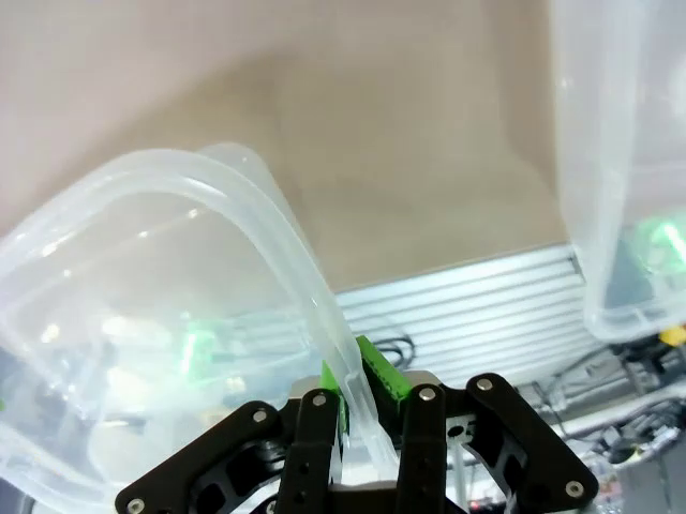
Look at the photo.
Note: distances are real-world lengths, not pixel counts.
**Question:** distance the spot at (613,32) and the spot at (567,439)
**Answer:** 727 millimetres

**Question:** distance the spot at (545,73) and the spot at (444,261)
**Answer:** 149 millimetres

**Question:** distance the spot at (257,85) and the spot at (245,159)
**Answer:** 47 millimetres

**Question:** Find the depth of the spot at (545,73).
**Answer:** 179 millimetres

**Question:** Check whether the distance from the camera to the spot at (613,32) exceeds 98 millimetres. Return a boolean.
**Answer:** true

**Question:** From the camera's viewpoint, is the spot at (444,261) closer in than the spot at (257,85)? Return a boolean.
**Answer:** false

